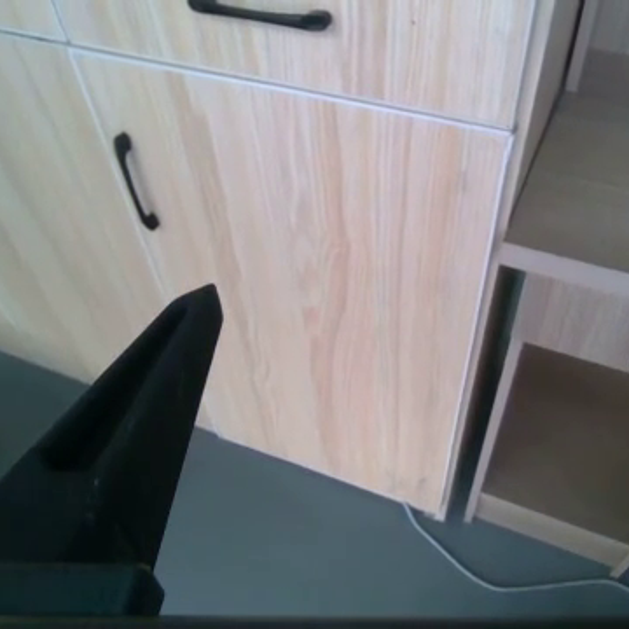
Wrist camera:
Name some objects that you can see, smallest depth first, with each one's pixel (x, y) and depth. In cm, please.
light wooden cabinet: [463, 60], 43.1 cm
light wooden cabinet: [345, 247], 61.2 cm

